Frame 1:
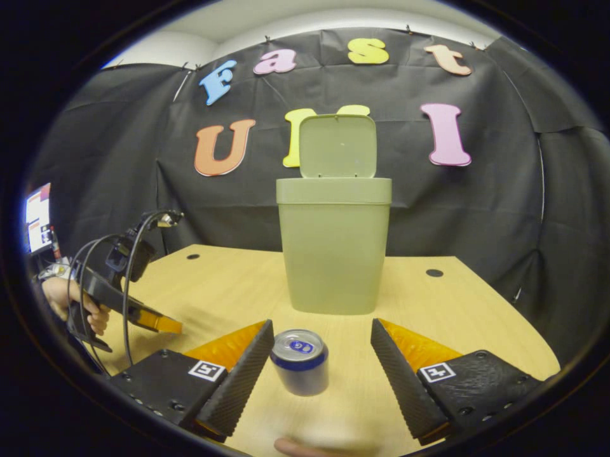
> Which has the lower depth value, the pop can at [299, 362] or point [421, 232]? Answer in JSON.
{"result": "pop can at [299, 362]"}
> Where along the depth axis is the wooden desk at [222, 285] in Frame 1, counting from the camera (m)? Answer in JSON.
{"result_m": 0.513}
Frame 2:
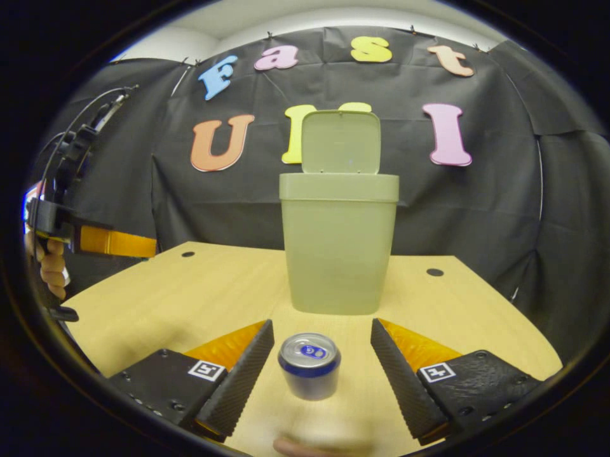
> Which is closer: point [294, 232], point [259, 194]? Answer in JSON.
{"result": "point [294, 232]"}
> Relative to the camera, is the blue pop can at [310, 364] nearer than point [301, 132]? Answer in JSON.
{"result": true}
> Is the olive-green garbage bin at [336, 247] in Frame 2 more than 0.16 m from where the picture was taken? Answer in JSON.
{"result": true}
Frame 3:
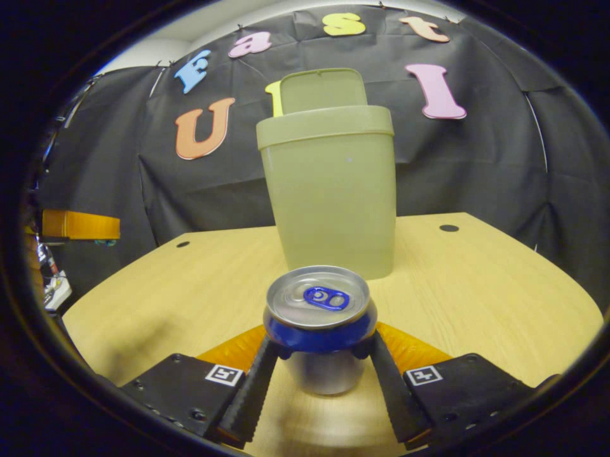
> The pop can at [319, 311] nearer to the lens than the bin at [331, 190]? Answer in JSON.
{"result": true}
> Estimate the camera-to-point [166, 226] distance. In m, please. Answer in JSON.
{"result_m": 0.836}
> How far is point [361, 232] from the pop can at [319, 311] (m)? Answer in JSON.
{"result_m": 0.219}
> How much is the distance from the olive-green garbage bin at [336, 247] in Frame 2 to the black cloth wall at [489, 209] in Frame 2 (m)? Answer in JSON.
{"result_m": 0.679}
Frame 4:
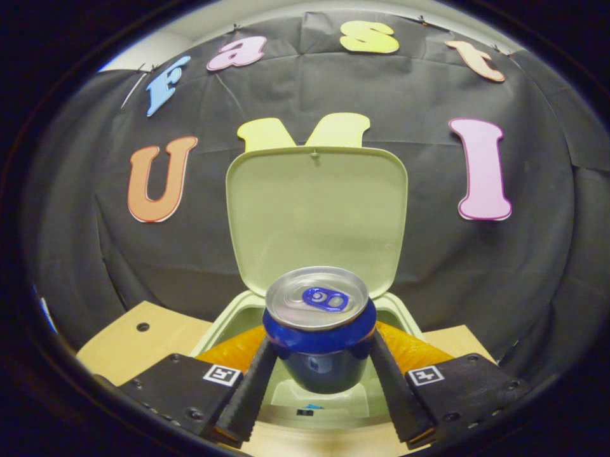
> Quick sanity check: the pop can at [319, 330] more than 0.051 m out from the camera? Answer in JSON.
{"result": true}
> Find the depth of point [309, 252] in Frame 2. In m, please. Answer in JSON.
{"result_m": 0.337}
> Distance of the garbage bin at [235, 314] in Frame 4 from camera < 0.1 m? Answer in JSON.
{"result": false}
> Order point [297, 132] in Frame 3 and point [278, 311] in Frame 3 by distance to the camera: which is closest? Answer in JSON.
{"result": "point [278, 311] in Frame 3"}
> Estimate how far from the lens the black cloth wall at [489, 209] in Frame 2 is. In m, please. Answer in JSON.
{"result_m": 0.524}
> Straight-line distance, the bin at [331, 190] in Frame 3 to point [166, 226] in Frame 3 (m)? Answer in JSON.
{"result_m": 0.922}
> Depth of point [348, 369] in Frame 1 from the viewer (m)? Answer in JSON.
{"result_m": 0.228}
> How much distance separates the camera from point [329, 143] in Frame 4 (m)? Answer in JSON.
{"result_m": 0.440}
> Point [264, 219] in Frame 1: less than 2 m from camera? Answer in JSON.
{"result": true}
